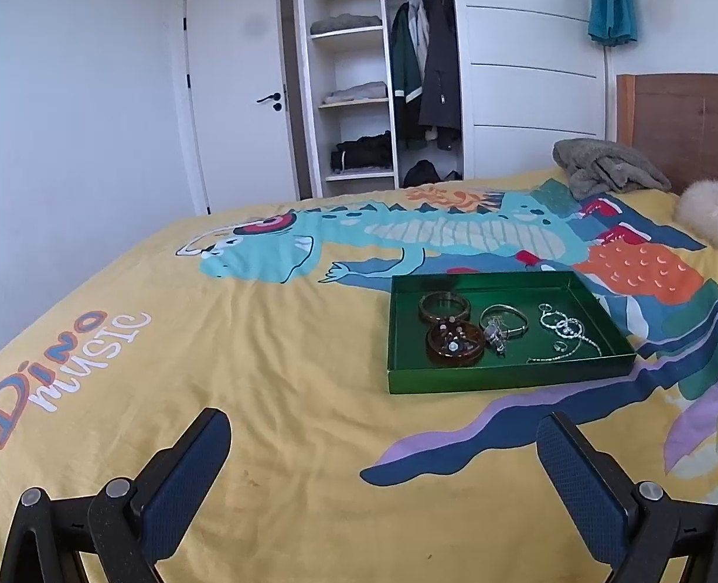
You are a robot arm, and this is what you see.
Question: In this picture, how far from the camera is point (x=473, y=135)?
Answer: ~1.49m

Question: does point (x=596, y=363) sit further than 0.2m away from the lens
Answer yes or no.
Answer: yes

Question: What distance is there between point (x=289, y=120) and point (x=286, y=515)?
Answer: ~2.08m

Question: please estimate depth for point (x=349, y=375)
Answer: ~0.42m

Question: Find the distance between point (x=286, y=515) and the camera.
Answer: ~0.26m

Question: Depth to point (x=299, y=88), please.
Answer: ~1.85m

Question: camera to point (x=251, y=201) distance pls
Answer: ~2.31m

